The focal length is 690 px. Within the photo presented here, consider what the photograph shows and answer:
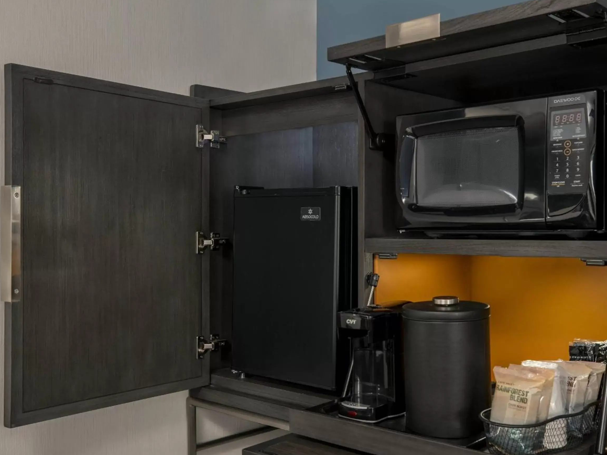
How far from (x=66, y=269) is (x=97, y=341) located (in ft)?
0.73

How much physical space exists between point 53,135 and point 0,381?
2.30 ft

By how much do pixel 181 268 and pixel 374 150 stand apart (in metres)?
0.73

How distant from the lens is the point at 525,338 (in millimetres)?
1911

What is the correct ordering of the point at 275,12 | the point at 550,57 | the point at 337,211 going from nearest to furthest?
1. the point at 550,57
2. the point at 337,211
3. the point at 275,12

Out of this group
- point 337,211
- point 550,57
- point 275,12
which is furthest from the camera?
point 275,12

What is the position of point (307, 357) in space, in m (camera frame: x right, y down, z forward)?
(0.01, 0.37, 1.93)

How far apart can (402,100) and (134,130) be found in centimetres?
76

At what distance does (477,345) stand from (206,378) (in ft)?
3.53

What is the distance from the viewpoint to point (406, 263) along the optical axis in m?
1.84

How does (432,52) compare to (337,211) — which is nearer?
(432,52)

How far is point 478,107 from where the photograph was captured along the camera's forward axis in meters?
1.50

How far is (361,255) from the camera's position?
5.68ft

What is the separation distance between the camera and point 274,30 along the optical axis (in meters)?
2.71

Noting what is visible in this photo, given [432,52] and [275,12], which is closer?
[432,52]

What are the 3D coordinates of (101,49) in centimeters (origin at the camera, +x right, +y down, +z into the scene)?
(-62, -55, 213)

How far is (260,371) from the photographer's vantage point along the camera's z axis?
81.5 inches

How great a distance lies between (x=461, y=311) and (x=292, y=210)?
72 centimetres

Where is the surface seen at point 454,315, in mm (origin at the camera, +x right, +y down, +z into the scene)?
(302, 176, 1381)

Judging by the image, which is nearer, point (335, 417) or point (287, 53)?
point (335, 417)

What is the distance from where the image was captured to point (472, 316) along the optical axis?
4.56 feet

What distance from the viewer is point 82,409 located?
1.88 meters

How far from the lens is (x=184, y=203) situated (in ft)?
6.99
